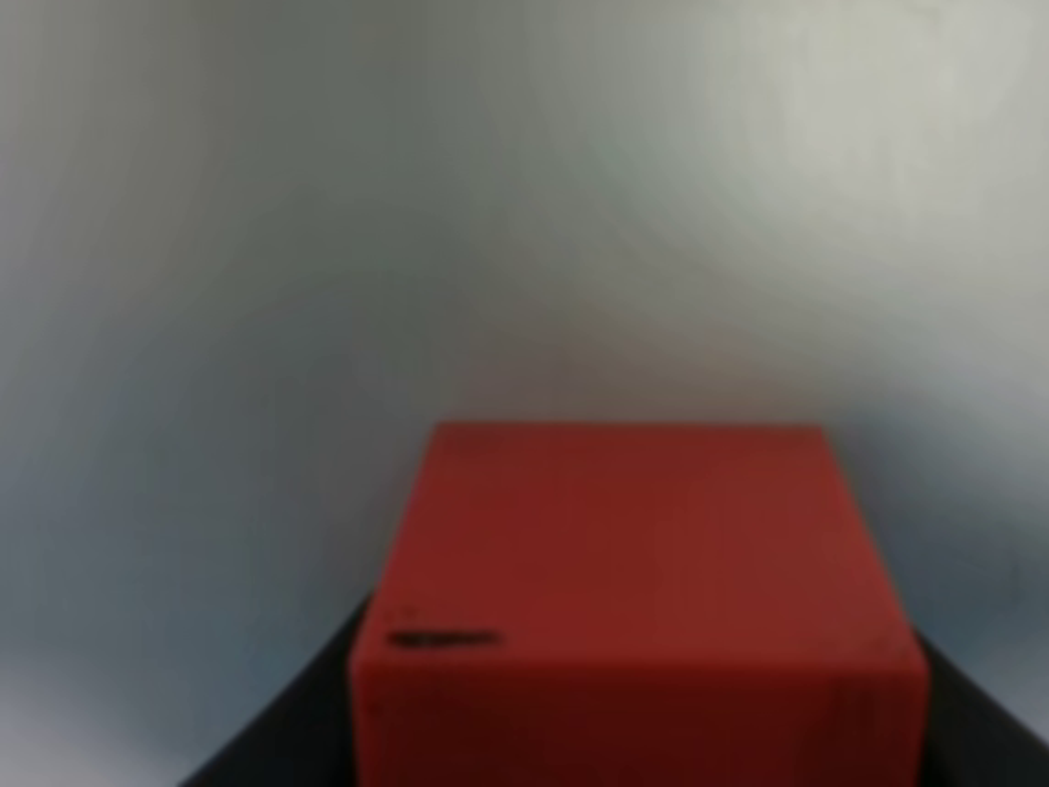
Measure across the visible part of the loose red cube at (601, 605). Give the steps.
Real span: about 4.1 cm
Opposite edges: (371, 605), (899, 605)
Apparent span = 899 - 371 = 528 px
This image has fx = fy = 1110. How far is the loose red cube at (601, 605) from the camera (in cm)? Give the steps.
Distance from the camera = focal length * real span / apparent span = 1110 * 4.1 / 528 = 8.6 cm
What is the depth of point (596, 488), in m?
0.10
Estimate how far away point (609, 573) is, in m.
0.09
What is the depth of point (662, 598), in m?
0.09
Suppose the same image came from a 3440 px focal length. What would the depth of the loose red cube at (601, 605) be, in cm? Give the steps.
Distance from the camera = focal length * real span / apparent span = 3440 * 4.1 / 528 = 26.7 cm
